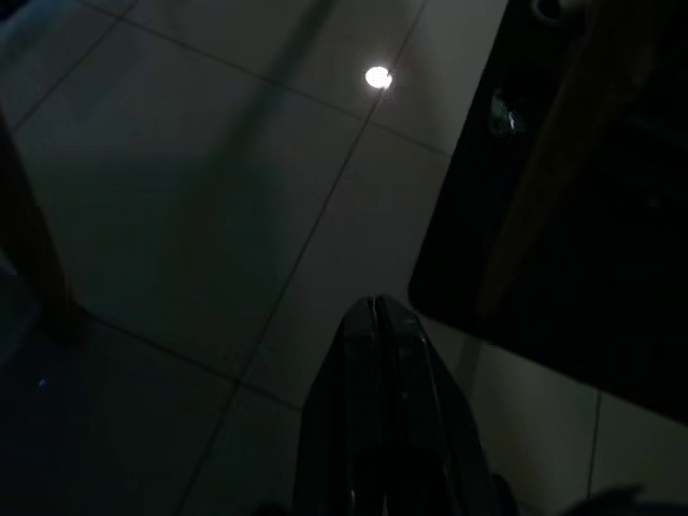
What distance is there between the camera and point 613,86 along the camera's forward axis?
0.343 m

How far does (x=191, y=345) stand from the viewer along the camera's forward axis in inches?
28.10

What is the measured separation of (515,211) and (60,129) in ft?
2.796

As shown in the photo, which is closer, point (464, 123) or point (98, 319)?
point (98, 319)

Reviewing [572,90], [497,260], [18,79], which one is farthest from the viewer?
[18,79]

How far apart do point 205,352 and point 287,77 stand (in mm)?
627

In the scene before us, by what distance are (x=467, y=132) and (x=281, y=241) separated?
19.82 inches

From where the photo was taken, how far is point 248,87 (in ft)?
3.075

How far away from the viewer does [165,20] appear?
0.969 meters

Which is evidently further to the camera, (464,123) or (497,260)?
(464,123)

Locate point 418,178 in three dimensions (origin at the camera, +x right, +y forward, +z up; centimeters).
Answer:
(16.4, 91.2, 17.5)

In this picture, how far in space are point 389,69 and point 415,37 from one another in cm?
14.0

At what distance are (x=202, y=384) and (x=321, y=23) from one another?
0.875m

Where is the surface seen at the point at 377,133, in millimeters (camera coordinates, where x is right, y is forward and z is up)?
(79, 943, 281)

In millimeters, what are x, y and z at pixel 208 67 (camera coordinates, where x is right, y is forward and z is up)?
(-297, 942, 431)

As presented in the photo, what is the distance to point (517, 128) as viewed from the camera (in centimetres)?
89.8

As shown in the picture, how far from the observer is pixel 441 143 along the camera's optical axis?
956 millimetres

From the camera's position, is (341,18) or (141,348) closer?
(141,348)

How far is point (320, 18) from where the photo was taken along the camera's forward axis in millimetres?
1044

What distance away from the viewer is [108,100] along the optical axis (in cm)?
87.3

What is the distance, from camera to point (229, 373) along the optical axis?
705 mm

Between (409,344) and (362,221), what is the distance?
777mm

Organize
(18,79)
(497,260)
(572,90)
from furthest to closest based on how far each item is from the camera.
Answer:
(18,79), (497,260), (572,90)
